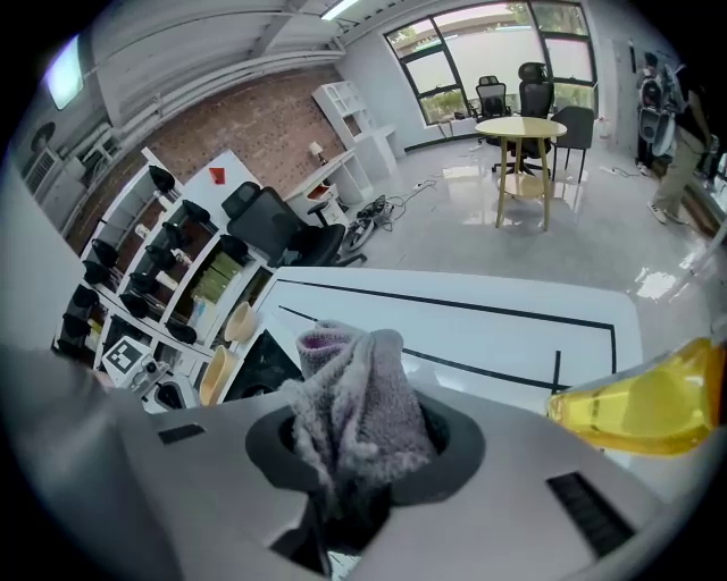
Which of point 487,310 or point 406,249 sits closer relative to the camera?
point 487,310

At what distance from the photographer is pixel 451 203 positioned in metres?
1.59

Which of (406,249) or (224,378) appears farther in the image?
(406,249)

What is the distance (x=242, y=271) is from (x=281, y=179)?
145.3 cm

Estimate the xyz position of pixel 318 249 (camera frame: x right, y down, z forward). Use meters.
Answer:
(-0.376, -0.340, 1.301)

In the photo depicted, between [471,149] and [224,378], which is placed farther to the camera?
[471,149]

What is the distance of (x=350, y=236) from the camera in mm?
1903

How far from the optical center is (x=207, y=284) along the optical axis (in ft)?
4.31

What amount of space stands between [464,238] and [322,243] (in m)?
1.16

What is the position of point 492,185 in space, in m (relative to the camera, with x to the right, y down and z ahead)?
(1.384, -1.179, 1.463)

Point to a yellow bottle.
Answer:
(648, 403)

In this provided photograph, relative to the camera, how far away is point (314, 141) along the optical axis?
2.22 meters

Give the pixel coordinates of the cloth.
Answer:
[348, 397]

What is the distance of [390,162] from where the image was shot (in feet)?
9.10

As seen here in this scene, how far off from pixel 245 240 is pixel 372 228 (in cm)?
125.3

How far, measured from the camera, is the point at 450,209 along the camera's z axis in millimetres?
1553

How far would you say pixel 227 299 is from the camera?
4.360 ft

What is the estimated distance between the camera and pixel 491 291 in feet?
0.64

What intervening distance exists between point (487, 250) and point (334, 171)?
2.28 m
